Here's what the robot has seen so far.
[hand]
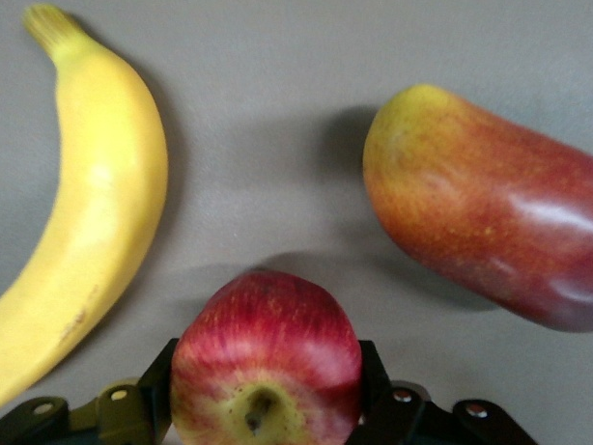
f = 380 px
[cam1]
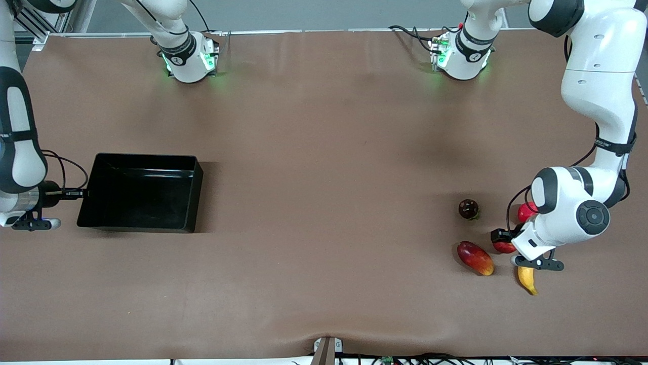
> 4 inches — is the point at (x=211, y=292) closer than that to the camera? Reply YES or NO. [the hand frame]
NO.
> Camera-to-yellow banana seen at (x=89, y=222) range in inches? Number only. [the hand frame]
5.6
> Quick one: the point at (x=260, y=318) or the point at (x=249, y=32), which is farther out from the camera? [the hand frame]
point at (x=249, y=32)
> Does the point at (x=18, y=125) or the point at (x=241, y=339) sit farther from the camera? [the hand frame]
point at (x=18, y=125)
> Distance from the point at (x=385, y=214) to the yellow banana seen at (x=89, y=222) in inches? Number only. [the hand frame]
4.5
